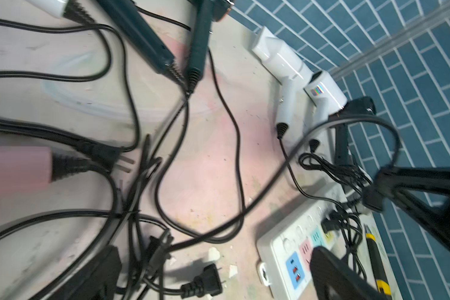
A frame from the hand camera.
**Which is closer to the gripper's jaws: the power strip at [286, 246], or the plug at [205, 284]?**
The jaws are nearer to one of the power strip at [286, 246] and the plug at [205, 284], namely the plug.

